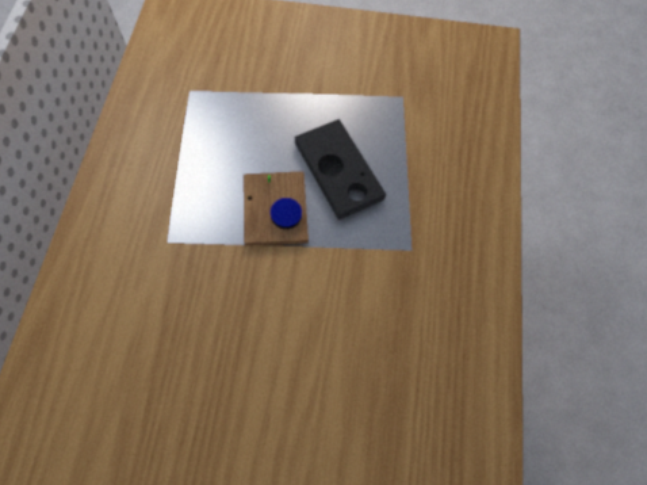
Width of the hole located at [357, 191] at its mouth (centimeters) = 3.0
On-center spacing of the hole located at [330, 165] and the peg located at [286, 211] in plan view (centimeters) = 10.4
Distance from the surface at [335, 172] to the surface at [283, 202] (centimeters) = 10.2
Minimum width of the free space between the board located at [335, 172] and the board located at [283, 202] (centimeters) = 1.2
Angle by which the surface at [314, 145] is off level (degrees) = 0
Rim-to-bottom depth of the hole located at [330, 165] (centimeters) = 1.6
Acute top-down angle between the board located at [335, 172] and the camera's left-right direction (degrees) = 63
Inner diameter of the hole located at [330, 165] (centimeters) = 3.9
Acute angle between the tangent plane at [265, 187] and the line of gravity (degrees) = 89
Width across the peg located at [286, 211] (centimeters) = 4.7
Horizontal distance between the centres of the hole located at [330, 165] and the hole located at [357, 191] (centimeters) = 6.0
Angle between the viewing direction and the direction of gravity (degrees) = 24
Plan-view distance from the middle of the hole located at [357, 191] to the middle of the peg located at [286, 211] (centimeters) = 11.1
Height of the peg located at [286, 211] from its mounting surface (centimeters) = 1.1
